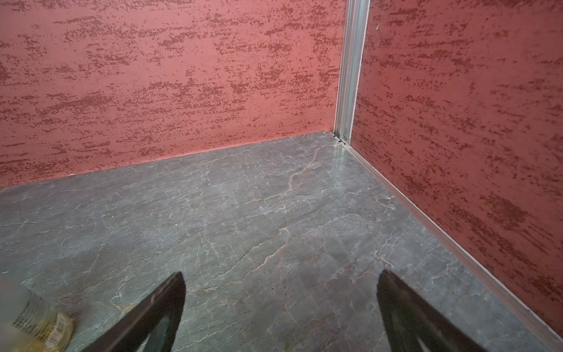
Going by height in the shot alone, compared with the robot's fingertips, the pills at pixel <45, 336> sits lower.
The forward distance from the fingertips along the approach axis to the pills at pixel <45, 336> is 1.2 inches.
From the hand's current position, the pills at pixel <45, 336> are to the left.
